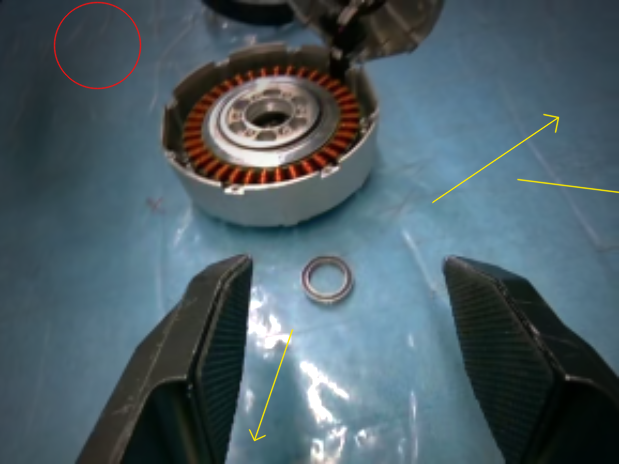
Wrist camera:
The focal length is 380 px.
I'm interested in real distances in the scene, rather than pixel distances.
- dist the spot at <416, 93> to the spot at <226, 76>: 10.6 cm
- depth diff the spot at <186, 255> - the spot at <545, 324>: 9.8 cm
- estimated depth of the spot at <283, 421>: 12.7 cm
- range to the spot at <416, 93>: 21.5 cm
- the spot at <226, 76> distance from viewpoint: 18.6 cm
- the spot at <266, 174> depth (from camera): 15.0 cm
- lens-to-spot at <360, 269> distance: 15.6 cm
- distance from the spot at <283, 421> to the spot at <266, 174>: 9.0 cm
